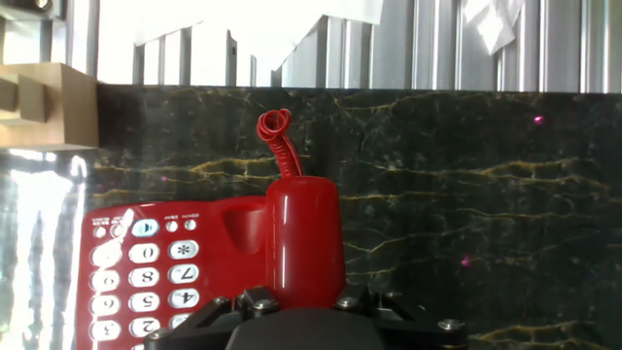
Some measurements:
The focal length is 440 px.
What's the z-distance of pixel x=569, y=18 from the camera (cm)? I'd estimate 40.4 cm.
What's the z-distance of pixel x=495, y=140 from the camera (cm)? I'd estimate 39.7 cm.
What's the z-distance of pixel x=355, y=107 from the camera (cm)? I'd estimate 39.2 cm.
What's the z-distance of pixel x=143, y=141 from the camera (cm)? I'd estimate 38.3 cm.
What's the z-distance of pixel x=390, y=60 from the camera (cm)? I'd estimate 39.5 cm.
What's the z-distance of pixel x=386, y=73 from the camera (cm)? I'd estimate 39.5 cm.
